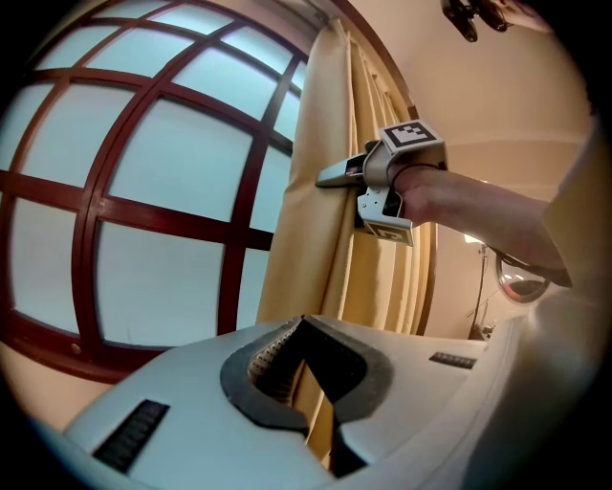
farther of pixel x=222, y=244 and pixel x=186, y=245: pixel x=222, y=244
camera-to-pixel x=276, y=219 distance (millimeters): 333
pixel x=272, y=162 depth value (millimeters): 316
